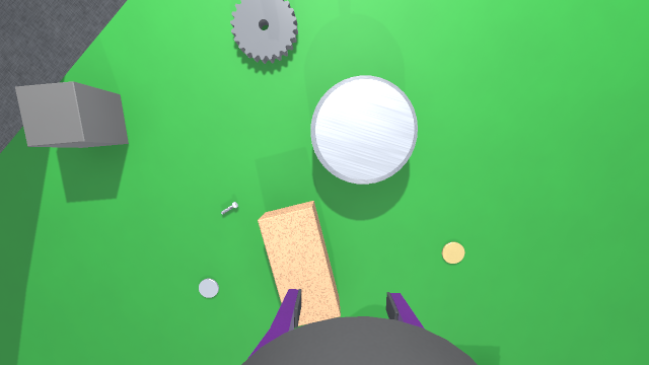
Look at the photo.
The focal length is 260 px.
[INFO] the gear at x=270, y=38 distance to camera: 216 millimeters
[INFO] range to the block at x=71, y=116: 192 millimeters
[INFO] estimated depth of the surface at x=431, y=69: 228 millimeters
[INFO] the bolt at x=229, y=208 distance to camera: 240 millimeters
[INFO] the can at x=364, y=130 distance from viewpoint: 200 millimeters
